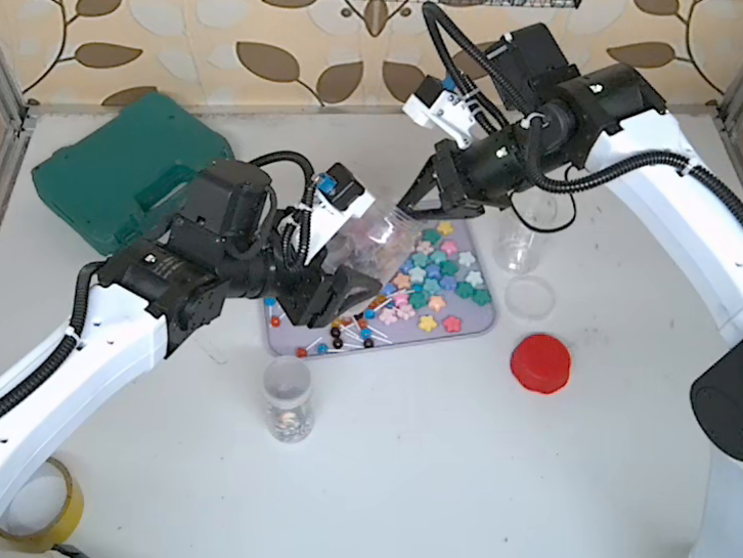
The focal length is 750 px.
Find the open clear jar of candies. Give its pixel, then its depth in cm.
(288, 384), 84.6 cm
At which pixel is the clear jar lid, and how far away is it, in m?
(531, 298), 1.012 m
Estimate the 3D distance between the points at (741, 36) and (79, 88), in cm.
104.2
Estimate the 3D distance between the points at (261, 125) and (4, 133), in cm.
43.7
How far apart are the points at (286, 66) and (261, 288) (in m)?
0.60
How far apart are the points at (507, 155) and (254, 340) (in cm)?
44.0
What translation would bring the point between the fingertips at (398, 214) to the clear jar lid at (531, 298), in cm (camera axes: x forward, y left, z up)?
22.2, -20.0, -12.1
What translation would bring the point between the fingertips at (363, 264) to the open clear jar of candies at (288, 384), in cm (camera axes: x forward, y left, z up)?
6.9, 8.2, -14.2
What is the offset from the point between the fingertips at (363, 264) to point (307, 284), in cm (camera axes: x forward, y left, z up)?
-8.8, 5.6, -0.9
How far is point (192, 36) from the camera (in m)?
1.16
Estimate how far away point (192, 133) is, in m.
1.16
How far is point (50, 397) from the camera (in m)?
0.48
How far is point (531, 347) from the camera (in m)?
0.95
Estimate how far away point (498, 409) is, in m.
0.91
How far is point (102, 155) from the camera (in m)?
1.13
